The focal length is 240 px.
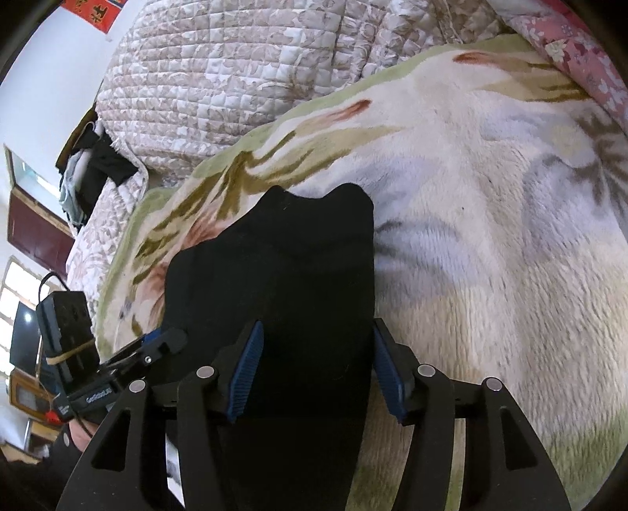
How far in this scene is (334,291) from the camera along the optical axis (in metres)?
0.127

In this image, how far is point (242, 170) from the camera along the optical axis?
34.1 cm

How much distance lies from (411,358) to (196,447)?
3.03 inches

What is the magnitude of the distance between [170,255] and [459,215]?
41.8cm

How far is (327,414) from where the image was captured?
0.098 meters

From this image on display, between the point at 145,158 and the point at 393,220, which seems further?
the point at 145,158

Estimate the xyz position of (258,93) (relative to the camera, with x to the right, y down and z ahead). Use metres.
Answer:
(-0.095, -0.301, 0.342)

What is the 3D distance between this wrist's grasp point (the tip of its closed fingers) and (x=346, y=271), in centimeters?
3.7

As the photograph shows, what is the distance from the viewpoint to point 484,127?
0.371 feet

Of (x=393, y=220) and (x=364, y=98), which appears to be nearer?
(x=393, y=220)

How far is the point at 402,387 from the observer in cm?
6.7

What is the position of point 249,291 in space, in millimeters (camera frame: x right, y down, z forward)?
(-42, 18, 155)

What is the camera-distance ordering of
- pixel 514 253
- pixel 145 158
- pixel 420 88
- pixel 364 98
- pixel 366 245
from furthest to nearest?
pixel 145 158, pixel 364 98, pixel 420 88, pixel 366 245, pixel 514 253

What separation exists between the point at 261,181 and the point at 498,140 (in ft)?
0.836

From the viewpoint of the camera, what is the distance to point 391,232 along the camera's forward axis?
140mm

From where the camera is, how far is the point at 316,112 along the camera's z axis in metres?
0.278

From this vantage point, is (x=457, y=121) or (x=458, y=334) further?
(x=457, y=121)

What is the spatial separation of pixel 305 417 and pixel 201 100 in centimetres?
53.1

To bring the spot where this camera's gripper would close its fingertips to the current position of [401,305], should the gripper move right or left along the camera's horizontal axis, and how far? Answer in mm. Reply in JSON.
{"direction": "right", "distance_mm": 43}

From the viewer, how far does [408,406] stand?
61mm

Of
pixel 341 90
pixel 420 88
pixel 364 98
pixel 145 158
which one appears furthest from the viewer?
pixel 145 158

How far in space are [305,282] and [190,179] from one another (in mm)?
407

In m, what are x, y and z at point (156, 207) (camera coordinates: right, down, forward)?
(-0.390, -0.140, 0.503)

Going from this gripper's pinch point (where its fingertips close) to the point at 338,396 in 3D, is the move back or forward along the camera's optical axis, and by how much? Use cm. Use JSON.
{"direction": "back", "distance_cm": 2.9}

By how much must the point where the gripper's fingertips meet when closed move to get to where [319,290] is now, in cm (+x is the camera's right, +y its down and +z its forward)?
(0.3, -2.2, 0.2)

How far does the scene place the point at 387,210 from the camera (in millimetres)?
150

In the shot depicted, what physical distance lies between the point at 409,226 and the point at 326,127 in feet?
0.549
